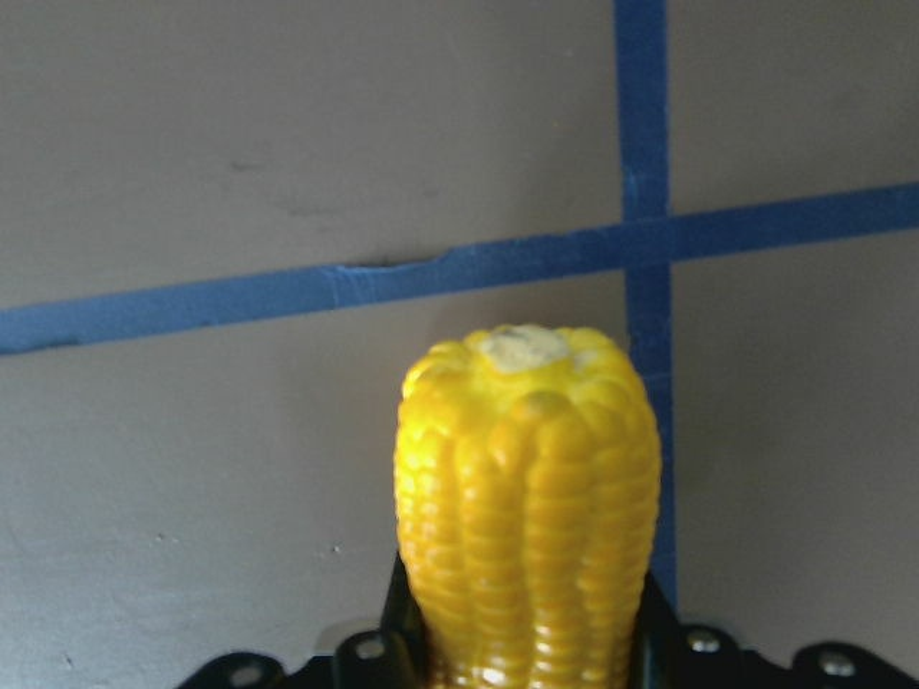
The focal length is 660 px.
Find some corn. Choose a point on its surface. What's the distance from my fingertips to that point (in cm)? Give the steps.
Where the fingertips would meet: at (514, 585), depth ≈ 16.0 cm
Corn: at (527, 445), depth ≈ 10.5 cm
Ahead = object depth − fingertip depth = 10.5 − 16.0 = -5.5 cm
Right of the fingertips ≈ -0.2 cm
Down from the fingertips ≈ -4.2 cm
Distance = √(ahead² + right² + down²) = √((-5.5)² + (-0.2)² + (-4.2)²) = 6.9 cm
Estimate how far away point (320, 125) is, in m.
0.130
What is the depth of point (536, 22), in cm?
12.5
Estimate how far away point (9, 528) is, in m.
0.156
